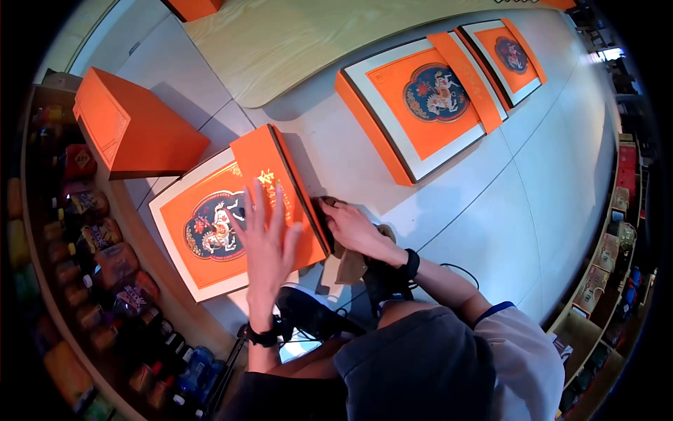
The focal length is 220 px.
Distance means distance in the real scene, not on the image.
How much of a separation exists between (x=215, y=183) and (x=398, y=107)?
38.3 cm

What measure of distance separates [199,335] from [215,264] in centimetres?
29.2

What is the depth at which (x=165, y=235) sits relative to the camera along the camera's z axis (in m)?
0.377

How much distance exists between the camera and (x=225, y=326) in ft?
1.813

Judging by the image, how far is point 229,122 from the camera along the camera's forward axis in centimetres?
45.3

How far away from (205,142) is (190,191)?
0.157 meters

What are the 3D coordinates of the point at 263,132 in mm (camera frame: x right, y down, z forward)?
(-127, -144, 356)

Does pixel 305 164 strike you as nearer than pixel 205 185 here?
No

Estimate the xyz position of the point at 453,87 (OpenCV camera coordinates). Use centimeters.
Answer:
(26.3, -27.5, 36.0)

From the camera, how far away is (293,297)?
486 millimetres

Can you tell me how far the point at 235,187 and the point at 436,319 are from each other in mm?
382

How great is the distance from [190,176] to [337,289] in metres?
0.444

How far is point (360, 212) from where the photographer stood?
0.419m

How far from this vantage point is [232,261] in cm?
39.9

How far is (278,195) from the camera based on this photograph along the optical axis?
1.068ft

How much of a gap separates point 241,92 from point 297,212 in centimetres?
26.0

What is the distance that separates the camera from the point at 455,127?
0.376m

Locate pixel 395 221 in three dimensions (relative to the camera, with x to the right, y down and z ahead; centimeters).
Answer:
(15.1, 2.3, 51.6)

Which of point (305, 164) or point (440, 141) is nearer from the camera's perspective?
point (440, 141)

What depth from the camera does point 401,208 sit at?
0.513 metres
